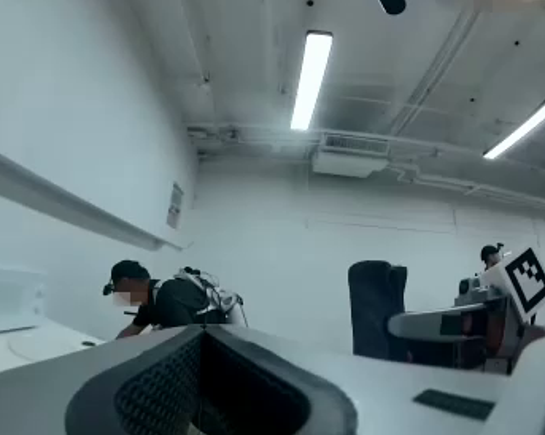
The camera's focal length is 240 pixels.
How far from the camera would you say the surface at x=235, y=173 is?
Around 12.6 ft

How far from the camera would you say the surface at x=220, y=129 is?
Around 10.1 ft

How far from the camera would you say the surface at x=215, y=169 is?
Around 12.6 ft

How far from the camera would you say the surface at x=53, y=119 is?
Around 2.8 ft

